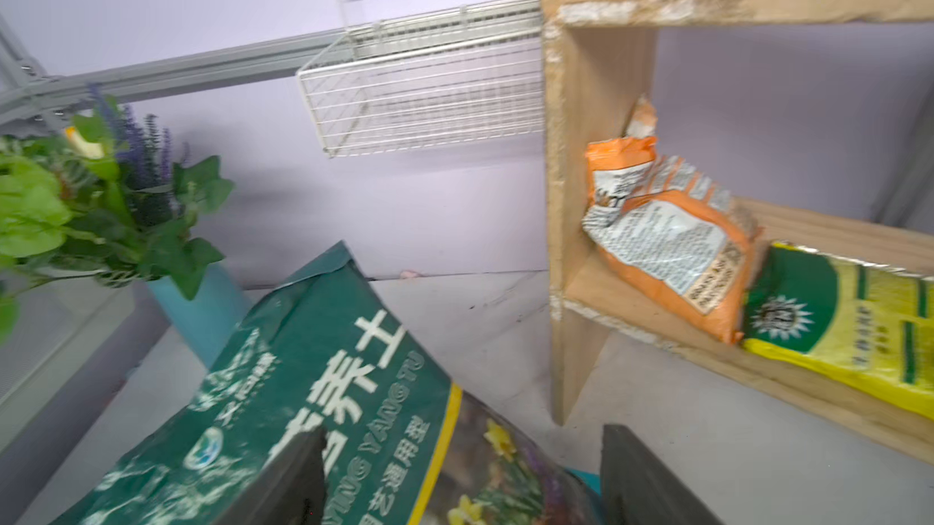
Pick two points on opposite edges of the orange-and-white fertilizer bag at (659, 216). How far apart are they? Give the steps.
Actual span ≈ 15.0 cm
Edges: (592, 143), (741, 307)
Span in the image = √((741 - 592)² + (307 - 143)²) = 222 px
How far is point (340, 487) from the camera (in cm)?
20.7
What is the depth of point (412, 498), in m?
0.215
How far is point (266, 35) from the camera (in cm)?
48.3
